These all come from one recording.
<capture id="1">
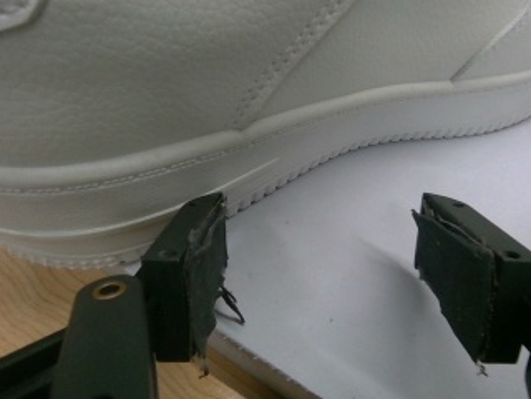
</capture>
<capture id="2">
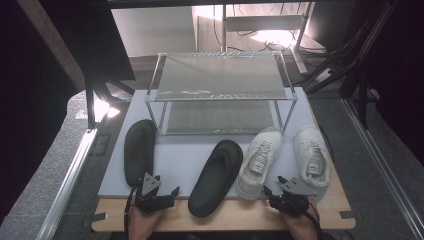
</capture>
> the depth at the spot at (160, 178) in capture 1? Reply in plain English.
Its depth is about 9.0 centimeters.
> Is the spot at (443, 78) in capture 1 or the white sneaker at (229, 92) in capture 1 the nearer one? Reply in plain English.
Closer: the white sneaker at (229, 92) in capture 1
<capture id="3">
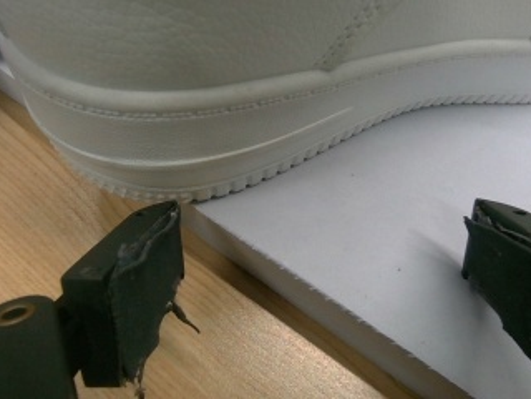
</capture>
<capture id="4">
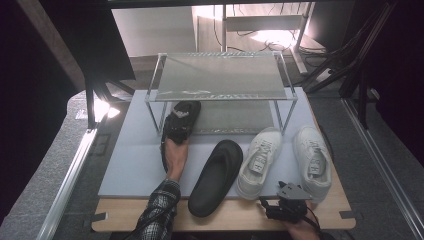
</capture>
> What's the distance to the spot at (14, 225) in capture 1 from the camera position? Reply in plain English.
About 9.0 centimeters.
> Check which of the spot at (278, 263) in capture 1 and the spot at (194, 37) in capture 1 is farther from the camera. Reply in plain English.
The spot at (278, 263) in capture 1.
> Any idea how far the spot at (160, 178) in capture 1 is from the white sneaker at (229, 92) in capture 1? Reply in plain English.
Around 2.7 centimeters.
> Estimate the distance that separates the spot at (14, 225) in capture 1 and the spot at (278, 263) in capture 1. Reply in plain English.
I'd say 6.8 centimeters.
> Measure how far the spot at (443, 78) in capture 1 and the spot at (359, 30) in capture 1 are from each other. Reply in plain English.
Roughly 4.7 centimeters in a straight line.
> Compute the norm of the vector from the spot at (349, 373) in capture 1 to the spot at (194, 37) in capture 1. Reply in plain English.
Close to 8.6 centimeters.
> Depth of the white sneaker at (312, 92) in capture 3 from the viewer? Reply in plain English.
Its depth is about 9.3 centimeters.
